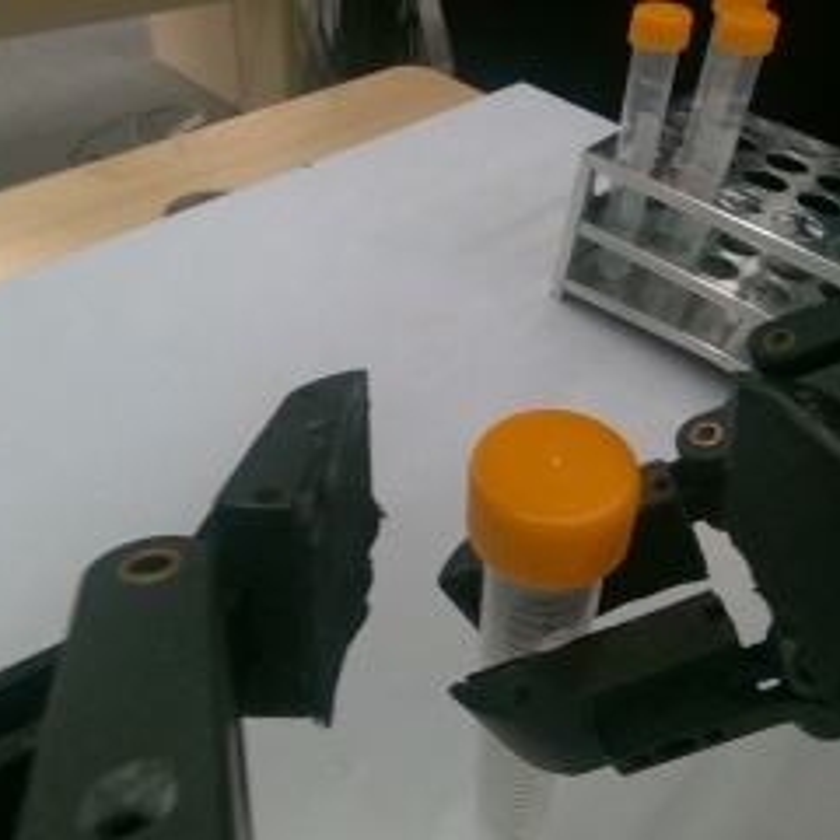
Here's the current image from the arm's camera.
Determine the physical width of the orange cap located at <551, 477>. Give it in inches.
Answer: 0.8 inches
